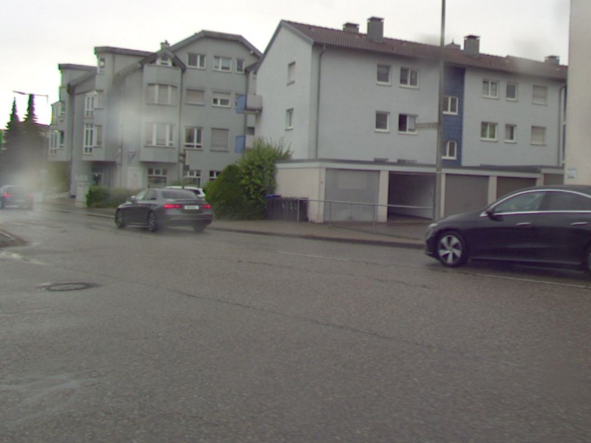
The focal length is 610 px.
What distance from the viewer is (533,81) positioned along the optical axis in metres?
37.0

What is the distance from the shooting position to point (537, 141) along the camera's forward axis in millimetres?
37688

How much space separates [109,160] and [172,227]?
33663 mm

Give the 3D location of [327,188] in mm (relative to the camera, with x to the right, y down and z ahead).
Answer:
(1253, -1214, 23328)

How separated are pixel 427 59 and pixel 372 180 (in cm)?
1342

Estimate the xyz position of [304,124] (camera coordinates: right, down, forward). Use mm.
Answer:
(520, -5078, 32648)

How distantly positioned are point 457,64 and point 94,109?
30533 mm

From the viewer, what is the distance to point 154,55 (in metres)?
45.1

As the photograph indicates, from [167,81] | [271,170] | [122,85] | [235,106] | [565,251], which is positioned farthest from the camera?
[122,85]

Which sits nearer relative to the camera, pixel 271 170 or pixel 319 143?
pixel 271 170

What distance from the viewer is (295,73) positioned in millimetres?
34186

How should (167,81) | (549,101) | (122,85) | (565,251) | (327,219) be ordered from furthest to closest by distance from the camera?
(122,85) > (167,81) > (549,101) > (327,219) > (565,251)

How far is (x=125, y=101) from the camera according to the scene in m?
46.0

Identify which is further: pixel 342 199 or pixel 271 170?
pixel 271 170

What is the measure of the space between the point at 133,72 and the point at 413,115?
22.2 m

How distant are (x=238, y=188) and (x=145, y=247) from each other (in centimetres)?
1211

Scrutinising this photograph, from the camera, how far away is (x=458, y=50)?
4141 cm

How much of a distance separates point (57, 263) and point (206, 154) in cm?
3616

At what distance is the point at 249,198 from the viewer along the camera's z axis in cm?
2849

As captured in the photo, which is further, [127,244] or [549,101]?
[549,101]

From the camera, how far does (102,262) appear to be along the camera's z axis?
12.7m

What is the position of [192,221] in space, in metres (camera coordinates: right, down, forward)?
(-3.13, -0.04, 19.39)

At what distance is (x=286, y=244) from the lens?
15962mm
